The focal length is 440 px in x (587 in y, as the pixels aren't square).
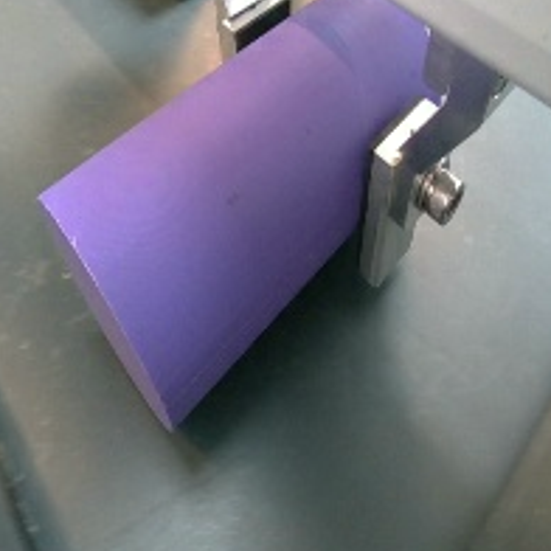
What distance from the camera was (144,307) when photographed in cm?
10.1

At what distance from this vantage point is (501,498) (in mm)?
105

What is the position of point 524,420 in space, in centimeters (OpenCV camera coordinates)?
(7.2, 3.1, 12.2)

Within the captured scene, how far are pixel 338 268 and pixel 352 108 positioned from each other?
4.0 cm

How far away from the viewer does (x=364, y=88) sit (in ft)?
0.421

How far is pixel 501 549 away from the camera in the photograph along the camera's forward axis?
0.095m

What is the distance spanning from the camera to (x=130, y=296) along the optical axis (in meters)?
0.100

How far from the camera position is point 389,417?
0.406 ft

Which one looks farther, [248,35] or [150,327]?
[248,35]

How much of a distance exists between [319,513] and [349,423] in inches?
0.81

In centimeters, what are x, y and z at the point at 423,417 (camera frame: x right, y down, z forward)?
(4.2, 3.1, 12.3)

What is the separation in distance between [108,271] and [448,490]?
0.095 metres

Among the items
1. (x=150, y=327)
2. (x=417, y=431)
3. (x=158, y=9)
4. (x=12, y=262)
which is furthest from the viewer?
(x=158, y=9)

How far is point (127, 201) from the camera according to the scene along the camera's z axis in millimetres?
105

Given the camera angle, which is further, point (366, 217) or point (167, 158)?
point (366, 217)

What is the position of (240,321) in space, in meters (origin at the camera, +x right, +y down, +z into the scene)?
(-0.009, 0.009, 0.115)

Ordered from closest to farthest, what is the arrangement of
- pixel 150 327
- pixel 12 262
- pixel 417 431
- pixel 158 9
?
1. pixel 150 327
2. pixel 417 431
3. pixel 12 262
4. pixel 158 9

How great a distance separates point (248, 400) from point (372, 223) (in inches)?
2.12

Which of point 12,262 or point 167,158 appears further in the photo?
point 12,262

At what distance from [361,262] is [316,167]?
0.035m

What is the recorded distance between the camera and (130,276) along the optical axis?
0.100 meters

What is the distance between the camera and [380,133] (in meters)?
0.127

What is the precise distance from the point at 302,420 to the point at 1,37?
0.194 metres
